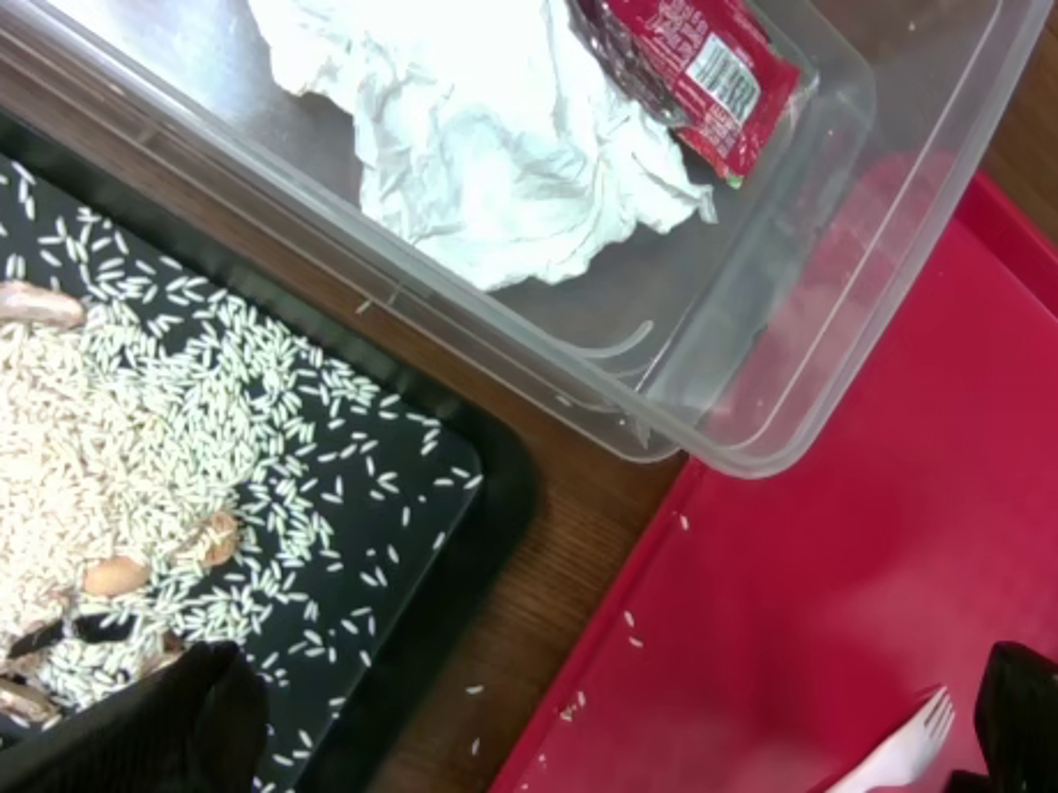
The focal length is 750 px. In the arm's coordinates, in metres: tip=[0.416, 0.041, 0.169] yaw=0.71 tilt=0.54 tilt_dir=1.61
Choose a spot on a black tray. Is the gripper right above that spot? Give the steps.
Black tray: pixel (459, 533)
Spot straight below the gripper: (441, 491)
Offset right in the image ≈ 0.007 m
Offset up in the image ≈ -0.015 m
Image right, in the arm's axes = (cos(yaw), sin(yaw)) = (cos(0.71), sin(0.71)) = (0.758, 0.652)
Image up, in the arm's axes = (-sin(yaw), cos(yaw)) = (-0.652, 0.758)
Move = offset right × image right + offset up × image up = 0.007 × (0.758, 0.652) + (-0.015) × (-0.652, 0.758) = (0.015, -0.007) m
Goal = tip + move = (0.416, 0.041) + (0.015, -0.007) = (0.431, 0.034) m
Distance to move = √(0.015² + (-0.007)²) = 0.017 m
Lined up (within 0.02 m)? 0.017 < 0.02, so yes
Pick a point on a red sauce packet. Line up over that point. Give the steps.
Red sauce packet: pixel (724, 72)
Spot straight below the gripper: (441, 491)
Offset right in the image ≈ 0.097 m
Offset up in the image ≈ 0.151 m
Image right, in the arm's axes = (cos(yaw), sin(yaw)) = (cos(0.71), sin(0.71)) = (0.758, 0.652)
Image up, in the arm's axes = (-sin(yaw), cos(yaw)) = (-0.652, 0.758)
Move = offset right × image right + offset up × image up = 0.097 × (0.758, 0.652) + 0.151 × (-0.652, 0.758) = (-0.025, 0.178) m
Goal = tip + move = (0.416, 0.041) + (-0.025, 0.178) = (0.391, 0.219) m
Distance to move = √((-0.025)² + 0.178²) = 0.180 m
Lined up already (within 0.02 m)? 0.180 ≥ 0.02, so no
